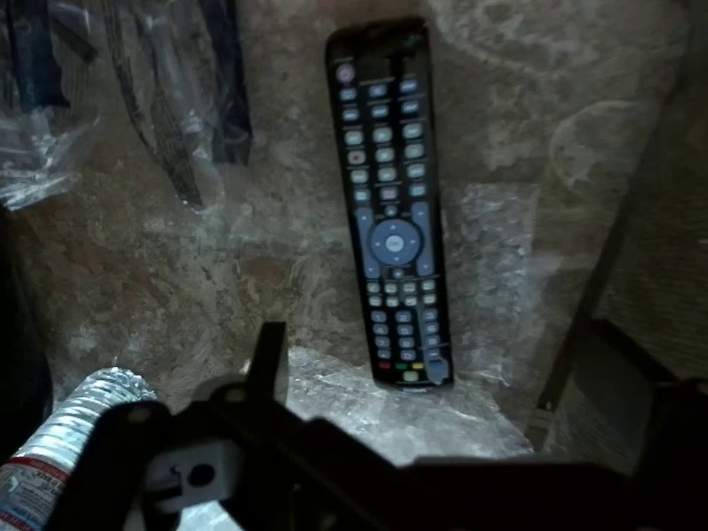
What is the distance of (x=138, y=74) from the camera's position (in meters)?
0.275

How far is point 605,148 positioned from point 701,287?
3.68 inches

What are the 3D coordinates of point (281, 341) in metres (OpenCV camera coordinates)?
(-0.019, 0.020, 0.142)

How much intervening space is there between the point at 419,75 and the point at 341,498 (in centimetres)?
19.1

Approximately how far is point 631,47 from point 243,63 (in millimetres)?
180

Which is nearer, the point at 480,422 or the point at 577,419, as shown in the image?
the point at 577,419

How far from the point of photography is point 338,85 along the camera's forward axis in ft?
0.779

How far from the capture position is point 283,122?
0.957 ft

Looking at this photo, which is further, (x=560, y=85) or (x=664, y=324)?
(x=560, y=85)

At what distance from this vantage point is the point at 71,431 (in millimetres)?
360

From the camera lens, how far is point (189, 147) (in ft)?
0.890

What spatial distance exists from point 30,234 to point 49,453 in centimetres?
14.7

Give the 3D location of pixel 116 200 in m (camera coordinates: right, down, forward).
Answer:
(-0.150, -0.041, 0.338)

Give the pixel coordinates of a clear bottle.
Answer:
(32, 473)

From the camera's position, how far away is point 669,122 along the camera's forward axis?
22.8 cm

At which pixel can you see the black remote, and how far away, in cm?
(391, 214), 25.7 cm

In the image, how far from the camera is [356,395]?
1.181 feet

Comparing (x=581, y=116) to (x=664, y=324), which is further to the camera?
(x=581, y=116)

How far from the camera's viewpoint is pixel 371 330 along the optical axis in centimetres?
28.8
